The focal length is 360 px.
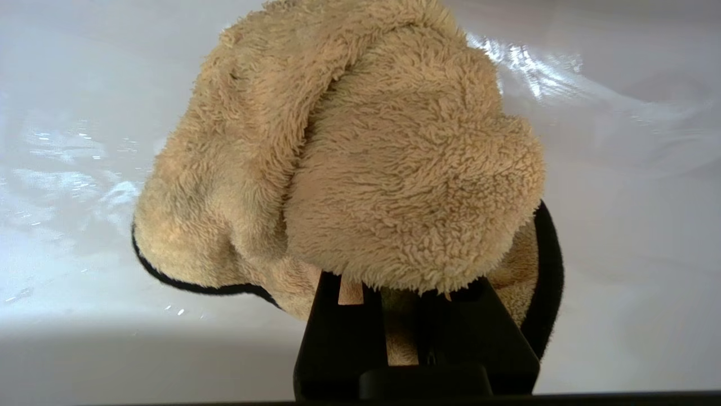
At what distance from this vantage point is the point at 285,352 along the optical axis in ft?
0.719

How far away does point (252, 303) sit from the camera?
213 mm

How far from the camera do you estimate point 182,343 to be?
8.41 inches

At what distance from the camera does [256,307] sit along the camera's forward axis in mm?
213

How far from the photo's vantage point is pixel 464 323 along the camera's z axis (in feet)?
0.256

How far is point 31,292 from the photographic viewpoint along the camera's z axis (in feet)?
0.651

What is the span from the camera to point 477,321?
79 millimetres

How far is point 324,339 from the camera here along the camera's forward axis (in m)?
0.074

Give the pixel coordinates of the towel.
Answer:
(360, 170)
